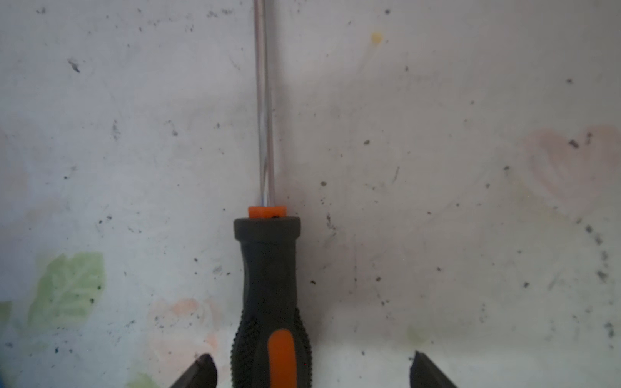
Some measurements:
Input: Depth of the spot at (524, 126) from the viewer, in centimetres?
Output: 10
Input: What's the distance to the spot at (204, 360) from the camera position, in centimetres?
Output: 8
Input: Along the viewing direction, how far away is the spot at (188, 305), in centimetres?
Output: 11
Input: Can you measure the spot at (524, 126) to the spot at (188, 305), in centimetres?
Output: 15
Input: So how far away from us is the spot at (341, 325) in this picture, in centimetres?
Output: 11
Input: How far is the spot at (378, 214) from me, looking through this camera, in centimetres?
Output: 10
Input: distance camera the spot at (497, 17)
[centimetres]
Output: 10
